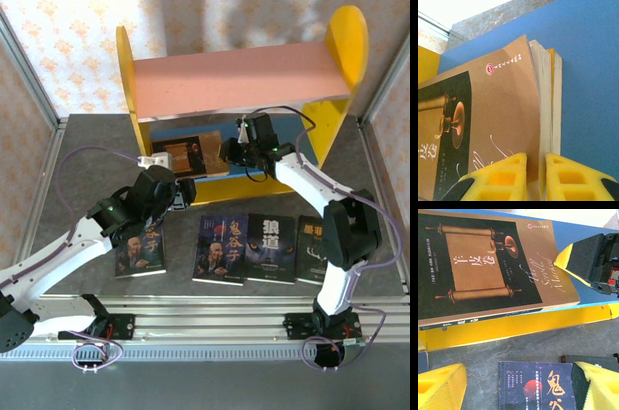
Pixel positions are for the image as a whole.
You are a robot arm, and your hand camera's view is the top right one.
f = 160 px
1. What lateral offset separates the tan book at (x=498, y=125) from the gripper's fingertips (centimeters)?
left 2.5
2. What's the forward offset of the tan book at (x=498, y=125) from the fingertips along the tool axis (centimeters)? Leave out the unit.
1.8
